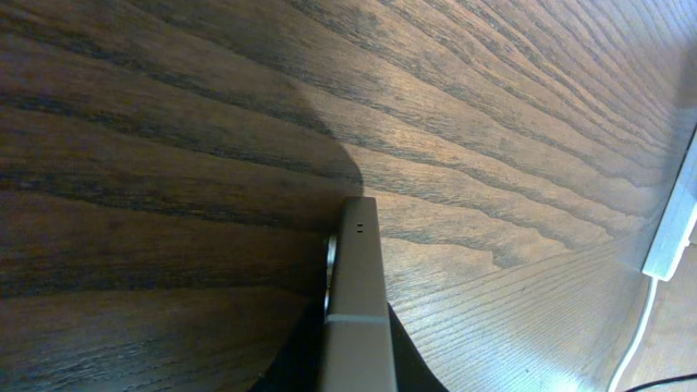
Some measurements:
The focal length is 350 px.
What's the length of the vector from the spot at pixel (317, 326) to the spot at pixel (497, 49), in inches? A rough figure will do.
The distance is about 4 in.

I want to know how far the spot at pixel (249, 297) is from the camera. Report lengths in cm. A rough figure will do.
It's 8 cm away.

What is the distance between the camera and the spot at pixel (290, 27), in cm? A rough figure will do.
7 cm from the camera.

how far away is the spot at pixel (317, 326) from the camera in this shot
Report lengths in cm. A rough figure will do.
I'd say 8 cm.

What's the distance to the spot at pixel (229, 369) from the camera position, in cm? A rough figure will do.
Depth: 9 cm.

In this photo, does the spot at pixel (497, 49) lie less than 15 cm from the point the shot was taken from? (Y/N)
Y.

